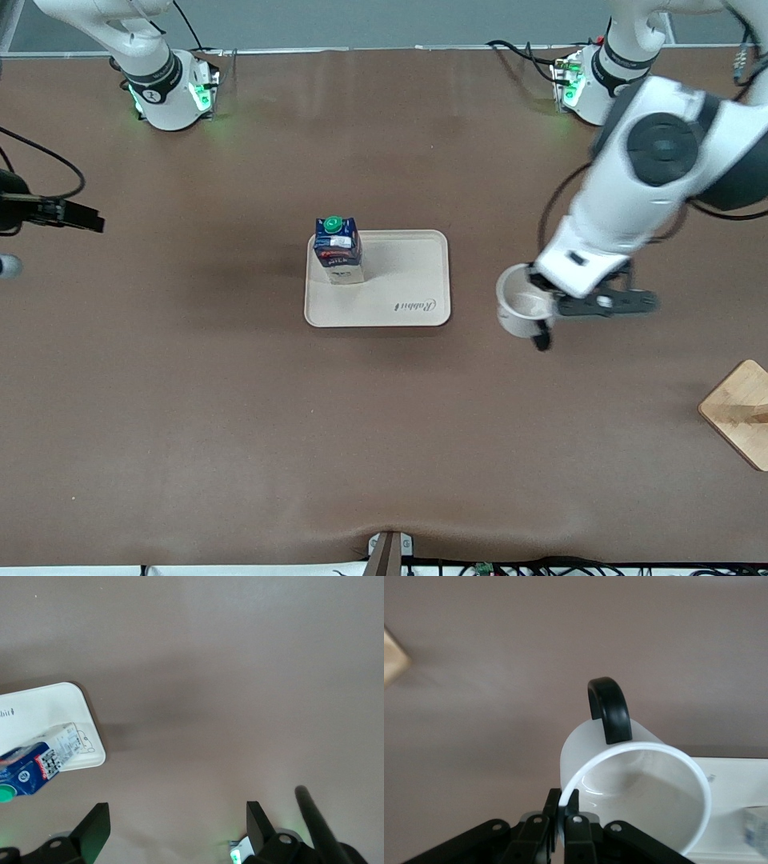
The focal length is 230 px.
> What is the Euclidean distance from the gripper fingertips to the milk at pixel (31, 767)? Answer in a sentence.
It measures 36.3 cm.
